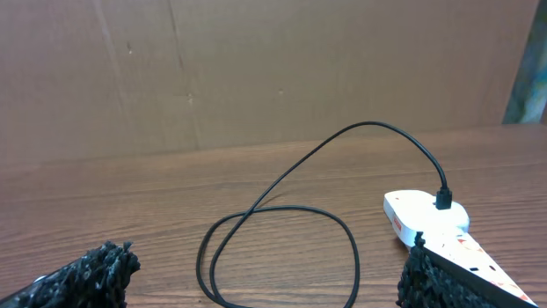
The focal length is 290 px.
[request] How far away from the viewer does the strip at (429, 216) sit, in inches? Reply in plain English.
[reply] The strip at (429, 216) is at a depth of 11.6 in.
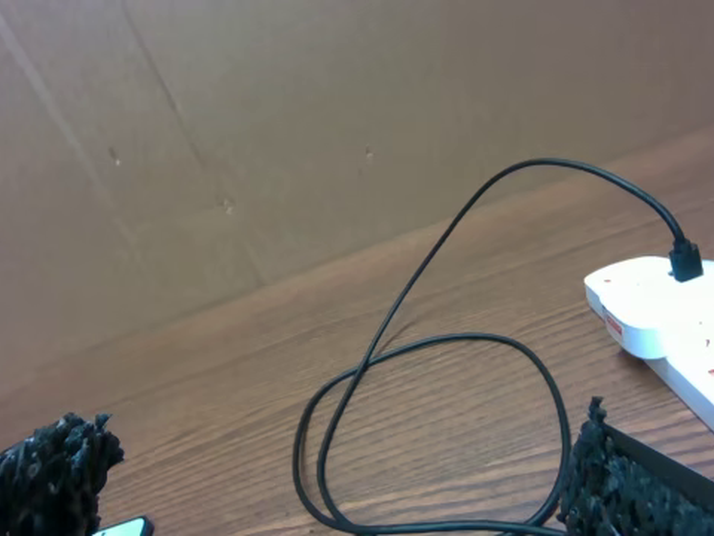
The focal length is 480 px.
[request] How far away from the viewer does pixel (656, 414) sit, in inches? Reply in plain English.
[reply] Pixel (656, 414) is at a depth of 11.2 in.
